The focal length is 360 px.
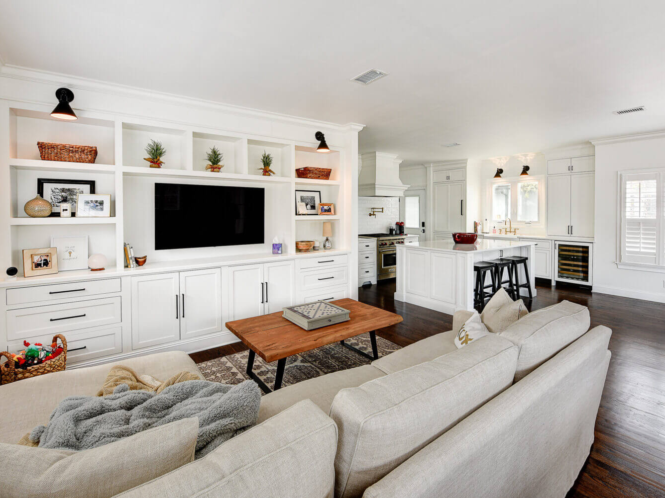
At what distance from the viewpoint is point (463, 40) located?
242 centimetres

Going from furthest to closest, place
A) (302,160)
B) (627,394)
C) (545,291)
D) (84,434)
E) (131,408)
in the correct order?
(545,291) > (302,160) > (627,394) > (131,408) > (84,434)

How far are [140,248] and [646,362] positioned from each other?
4.95 metres

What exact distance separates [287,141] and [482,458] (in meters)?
3.84

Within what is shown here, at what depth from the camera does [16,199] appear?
310 centimetres

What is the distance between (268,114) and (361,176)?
3.44 m

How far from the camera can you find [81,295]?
3.05 meters

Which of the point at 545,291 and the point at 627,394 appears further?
the point at 545,291

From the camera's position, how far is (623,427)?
2.29 meters

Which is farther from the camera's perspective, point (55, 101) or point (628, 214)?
point (628, 214)

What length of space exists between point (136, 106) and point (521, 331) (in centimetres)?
360

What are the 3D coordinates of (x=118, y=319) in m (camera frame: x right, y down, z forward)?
(-1.89, 0.62, 3.23)

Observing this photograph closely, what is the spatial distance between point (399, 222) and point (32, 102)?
20.6 feet

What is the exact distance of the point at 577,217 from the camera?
253 inches

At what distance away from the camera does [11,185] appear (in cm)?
303

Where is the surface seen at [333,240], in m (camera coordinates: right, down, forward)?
(0.01, -0.12, 5.02)

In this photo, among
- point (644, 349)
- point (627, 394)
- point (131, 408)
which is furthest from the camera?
point (644, 349)

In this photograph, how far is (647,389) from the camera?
2.75 meters

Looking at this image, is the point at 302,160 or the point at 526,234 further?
the point at 526,234

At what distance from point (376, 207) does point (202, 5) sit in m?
5.89

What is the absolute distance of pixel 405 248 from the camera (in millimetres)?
5482

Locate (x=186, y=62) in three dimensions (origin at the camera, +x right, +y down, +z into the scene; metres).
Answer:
(-1.11, -1.42, 2.77)

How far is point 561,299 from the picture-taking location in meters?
5.41
